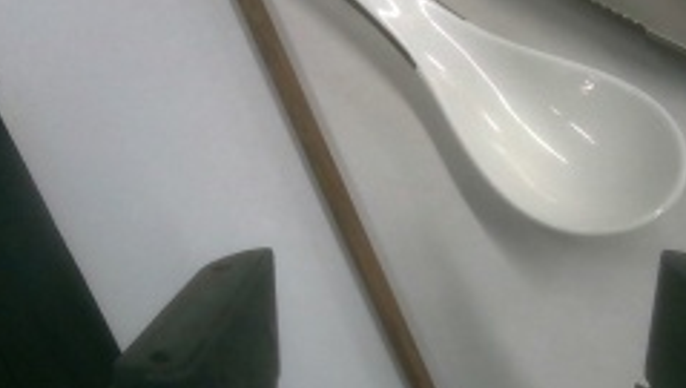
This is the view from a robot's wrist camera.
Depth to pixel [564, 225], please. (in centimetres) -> 14 cm
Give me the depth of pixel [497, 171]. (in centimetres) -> 15 cm
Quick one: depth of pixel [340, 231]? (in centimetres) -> 16 cm
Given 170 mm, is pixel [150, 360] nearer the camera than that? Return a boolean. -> true
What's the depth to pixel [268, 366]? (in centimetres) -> 9 cm
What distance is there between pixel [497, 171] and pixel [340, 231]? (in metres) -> 0.04 m
